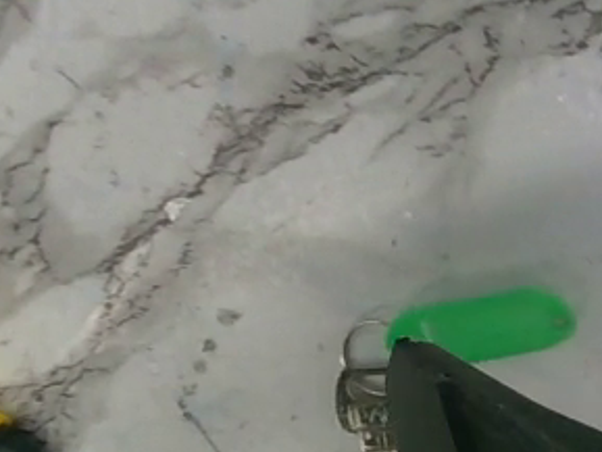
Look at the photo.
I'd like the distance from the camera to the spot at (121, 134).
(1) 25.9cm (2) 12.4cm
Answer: 1
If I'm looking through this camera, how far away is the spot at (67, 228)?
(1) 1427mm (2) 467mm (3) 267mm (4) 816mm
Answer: 3
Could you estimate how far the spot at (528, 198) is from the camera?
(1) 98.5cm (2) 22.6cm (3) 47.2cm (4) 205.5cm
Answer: 2
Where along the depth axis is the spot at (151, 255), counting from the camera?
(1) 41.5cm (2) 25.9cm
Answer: 2
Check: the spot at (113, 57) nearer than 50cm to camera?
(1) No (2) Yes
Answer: 2
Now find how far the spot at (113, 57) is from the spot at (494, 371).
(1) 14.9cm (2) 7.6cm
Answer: 1
